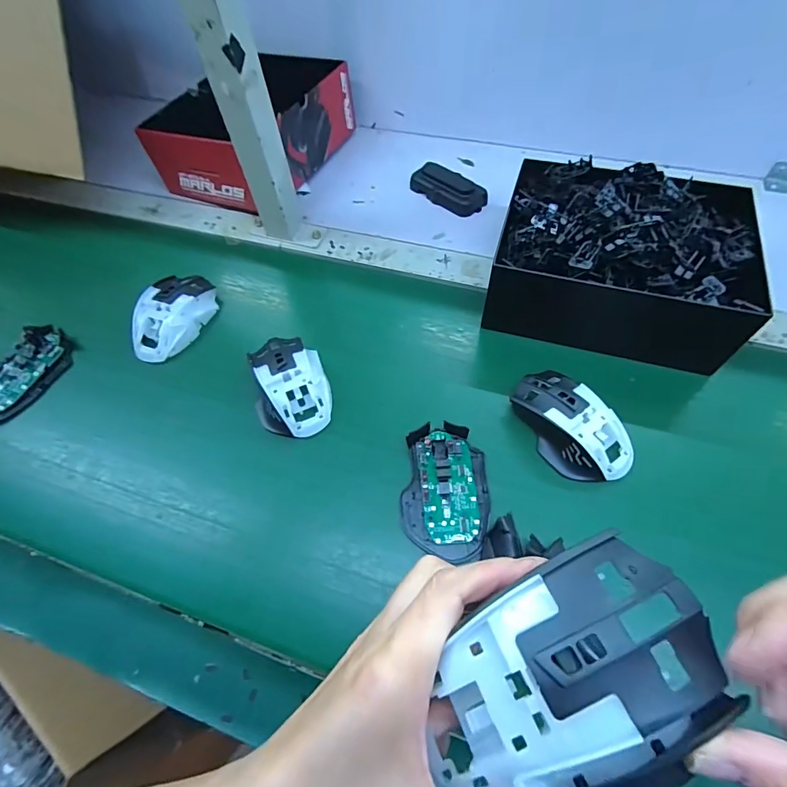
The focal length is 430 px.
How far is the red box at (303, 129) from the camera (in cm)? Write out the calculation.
Endpoints: (163, 183), (347, 69)
Actual size: about 30.2 cm
Size in the image = sqrt((347 - 163)^2 + (183 - 69)^2) = 216 px
Distance from the camera = focal length * actual size / size in the image = 430 * 30.2 / 216 = 60.1 cm
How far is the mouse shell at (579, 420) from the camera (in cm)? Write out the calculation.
Endpoints: (520, 380), (622, 478)
Actual size: about 12.6 cm
Size in the image = sqrt((622 - 520)^2 + (478 - 380)^2) = 141 px
Distance from the camera = focal length * actual size / size in the image = 430 * 12.6 / 141 = 38.4 cm
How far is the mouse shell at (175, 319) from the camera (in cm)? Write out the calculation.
Endpoints: (133, 309), (219, 308)
Actual size: about 9.6 cm
Size in the image = sqrt((219 - 133)^2 + (309 - 308)^2) = 86 px
Distance from the camera = focal length * actual size / size in the image = 430 * 9.6 / 86 = 48.0 cm
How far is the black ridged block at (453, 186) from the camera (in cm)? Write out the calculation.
Endpoints: (412, 172), (483, 208)
Actual size: about 10.5 cm
Size in the image = sqrt((483 - 412)^2 + (208 - 172)^2) = 80 px
Distance from the camera = focal length * actual size / size in the image = 430 * 10.5 / 80 = 56.4 cm
